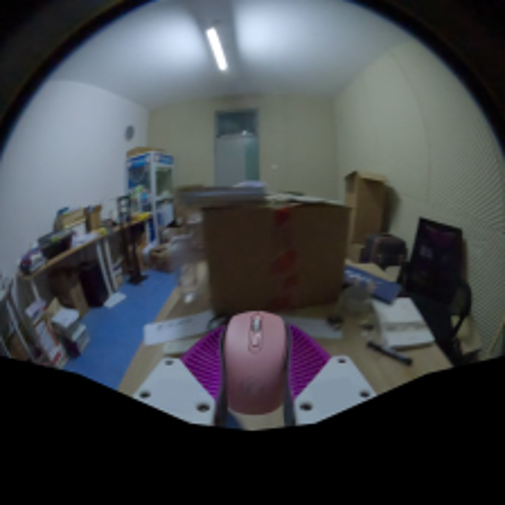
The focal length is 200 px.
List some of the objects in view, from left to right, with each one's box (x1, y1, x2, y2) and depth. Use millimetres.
- brown cardboard box: [86, 205, 101, 232]; 1797 mm
- white paper sheet: [144, 311, 214, 345]; 511 mm
- brown cardboard box: [149, 246, 174, 273]; 2453 mm
- brown cardboard box: [203, 203, 349, 313]; 510 mm
- white paper sheet: [280, 313, 343, 338]; 488 mm
- brown cardboard box: [345, 171, 386, 243]; 1863 mm
- brown cardboard box: [347, 243, 365, 264]; 2051 mm
- black bag: [361, 232, 408, 268]; 1581 mm
- black marker pen: [367, 340, 413, 365]; 310 mm
- white notebook: [372, 298, 435, 349]; 409 mm

